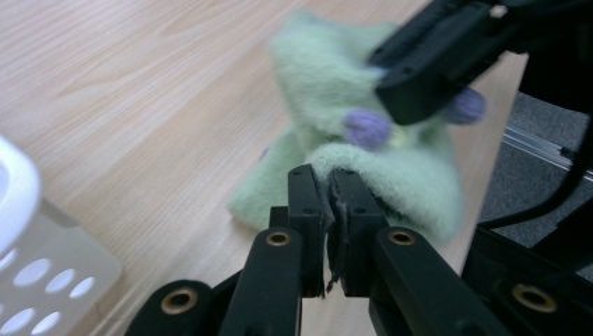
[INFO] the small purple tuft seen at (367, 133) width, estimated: 1.6 cm
